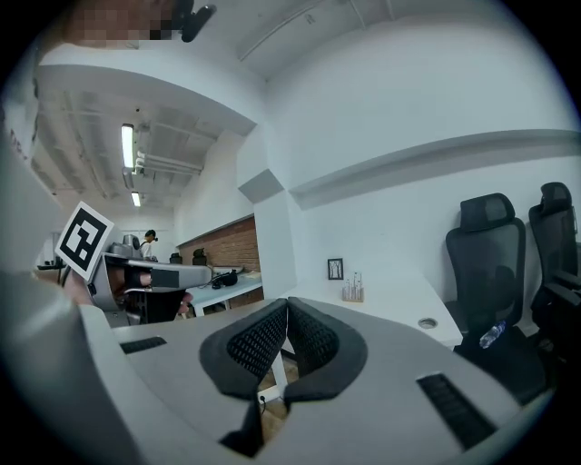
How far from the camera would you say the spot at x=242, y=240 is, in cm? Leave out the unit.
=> 174.2
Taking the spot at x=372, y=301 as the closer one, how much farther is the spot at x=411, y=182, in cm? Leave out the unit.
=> 11.8
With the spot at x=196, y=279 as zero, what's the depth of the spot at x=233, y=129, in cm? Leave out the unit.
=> 88.8
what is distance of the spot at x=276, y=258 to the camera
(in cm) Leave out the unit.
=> 108.4
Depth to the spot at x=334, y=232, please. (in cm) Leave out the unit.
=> 98.1
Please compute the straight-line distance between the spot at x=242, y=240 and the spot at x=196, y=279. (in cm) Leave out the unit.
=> 166.2
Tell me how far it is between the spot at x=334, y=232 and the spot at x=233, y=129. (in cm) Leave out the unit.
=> 126.0
